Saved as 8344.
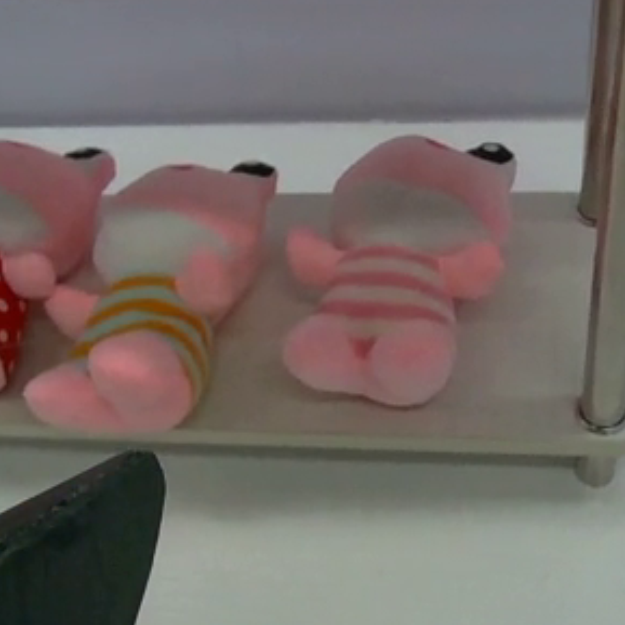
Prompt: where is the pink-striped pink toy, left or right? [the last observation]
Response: right

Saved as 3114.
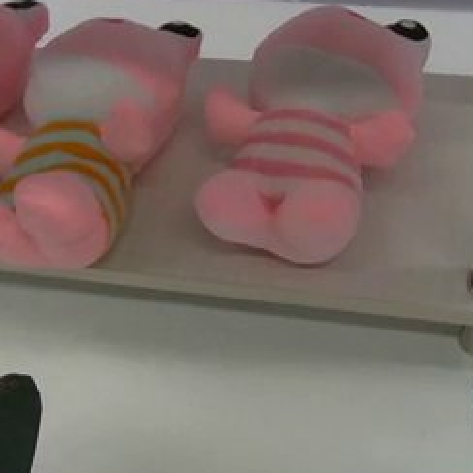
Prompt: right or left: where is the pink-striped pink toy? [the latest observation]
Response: right

